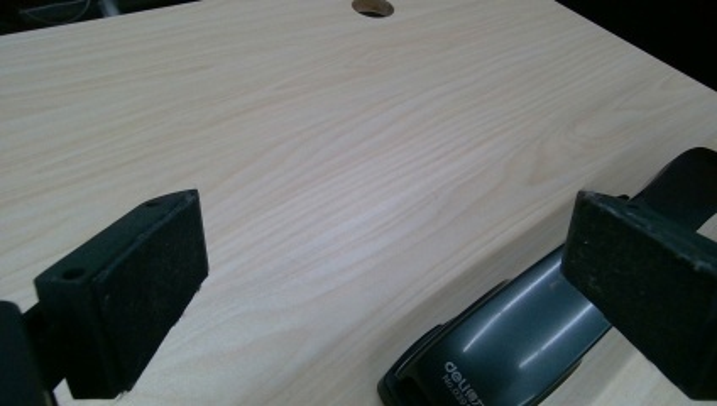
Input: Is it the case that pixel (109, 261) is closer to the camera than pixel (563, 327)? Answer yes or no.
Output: Yes.
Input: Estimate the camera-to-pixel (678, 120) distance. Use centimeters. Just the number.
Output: 36.1
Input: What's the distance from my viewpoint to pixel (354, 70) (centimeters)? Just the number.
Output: 34.7
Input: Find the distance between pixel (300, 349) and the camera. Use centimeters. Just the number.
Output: 19.3
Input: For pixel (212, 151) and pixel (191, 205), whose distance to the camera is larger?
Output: pixel (212, 151)
